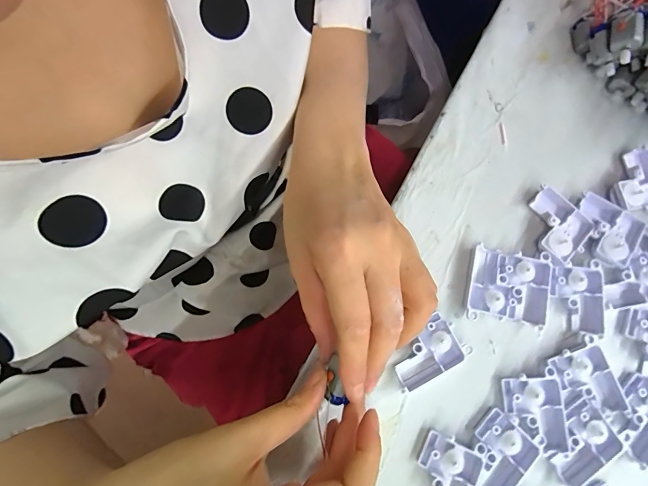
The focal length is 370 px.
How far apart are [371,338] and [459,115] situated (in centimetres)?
19.2

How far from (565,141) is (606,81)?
64mm

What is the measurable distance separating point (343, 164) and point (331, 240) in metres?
0.07

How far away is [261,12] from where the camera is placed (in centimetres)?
24.7

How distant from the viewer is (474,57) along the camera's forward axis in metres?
0.29

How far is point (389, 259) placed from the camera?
194 mm

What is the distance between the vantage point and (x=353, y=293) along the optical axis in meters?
0.19

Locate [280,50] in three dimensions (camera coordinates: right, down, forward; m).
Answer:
(-0.029, -0.132, 0.259)

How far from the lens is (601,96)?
27.9 cm

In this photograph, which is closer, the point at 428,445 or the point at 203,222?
the point at 428,445

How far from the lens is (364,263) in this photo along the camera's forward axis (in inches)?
7.46

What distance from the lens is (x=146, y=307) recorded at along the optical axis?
0.39 m

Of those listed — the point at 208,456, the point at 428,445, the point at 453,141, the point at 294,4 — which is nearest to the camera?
the point at 208,456

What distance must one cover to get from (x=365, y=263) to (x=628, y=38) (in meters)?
0.25

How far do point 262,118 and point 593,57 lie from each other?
0.847 ft

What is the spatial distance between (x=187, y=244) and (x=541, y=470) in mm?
276

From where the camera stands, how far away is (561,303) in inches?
9.44

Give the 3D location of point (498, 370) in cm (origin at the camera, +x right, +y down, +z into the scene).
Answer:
(11.7, 8.6, 23.7)

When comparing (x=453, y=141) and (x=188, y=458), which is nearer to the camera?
(x=188, y=458)

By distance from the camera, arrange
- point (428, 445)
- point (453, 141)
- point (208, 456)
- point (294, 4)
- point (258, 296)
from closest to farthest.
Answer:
point (208, 456), point (428, 445), point (294, 4), point (453, 141), point (258, 296)

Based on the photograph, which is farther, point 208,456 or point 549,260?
point 549,260

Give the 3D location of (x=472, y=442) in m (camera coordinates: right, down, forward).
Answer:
(0.094, 0.127, 0.225)

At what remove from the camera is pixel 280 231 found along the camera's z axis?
1.275ft
